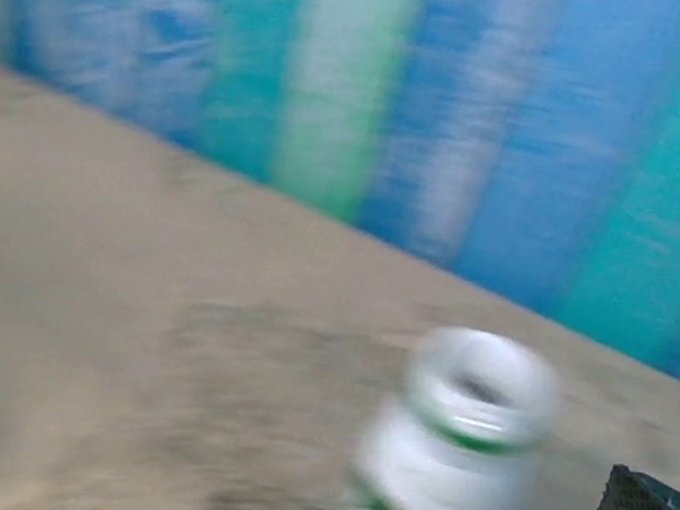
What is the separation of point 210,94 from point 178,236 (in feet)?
0.565

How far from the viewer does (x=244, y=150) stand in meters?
0.669

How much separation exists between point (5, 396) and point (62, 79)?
0.465 meters

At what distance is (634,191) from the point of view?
52.1cm

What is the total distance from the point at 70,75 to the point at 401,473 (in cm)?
66.6

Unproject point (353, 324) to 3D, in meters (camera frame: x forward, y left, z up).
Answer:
(0.517, -0.010, -0.054)

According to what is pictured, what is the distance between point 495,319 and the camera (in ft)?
1.833

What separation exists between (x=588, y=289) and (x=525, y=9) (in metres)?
0.225

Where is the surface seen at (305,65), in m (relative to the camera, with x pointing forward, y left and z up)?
(0.599, 0.031, 0.167)

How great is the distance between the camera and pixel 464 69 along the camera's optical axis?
0.540 meters

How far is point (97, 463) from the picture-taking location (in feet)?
1.225

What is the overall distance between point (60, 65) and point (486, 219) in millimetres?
499

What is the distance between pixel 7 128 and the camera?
0.650m

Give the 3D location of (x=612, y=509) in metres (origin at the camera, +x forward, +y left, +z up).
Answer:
(0.095, -0.038, -0.035)

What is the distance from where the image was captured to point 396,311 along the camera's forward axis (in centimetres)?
54.1

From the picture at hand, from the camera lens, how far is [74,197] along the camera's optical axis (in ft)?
1.898

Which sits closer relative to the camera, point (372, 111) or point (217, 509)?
point (217, 509)

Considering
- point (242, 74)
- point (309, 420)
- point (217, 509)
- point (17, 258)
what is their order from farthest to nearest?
1. point (242, 74)
2. point (17, 258)
3. point (309, 420)
4. point (217, 509)

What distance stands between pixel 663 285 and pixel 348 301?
0.241m

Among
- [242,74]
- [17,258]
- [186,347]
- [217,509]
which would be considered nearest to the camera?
[217,509]

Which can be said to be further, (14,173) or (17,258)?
(14,173)

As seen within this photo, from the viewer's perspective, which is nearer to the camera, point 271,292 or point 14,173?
point 271,292

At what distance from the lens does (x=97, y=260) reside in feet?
1.696
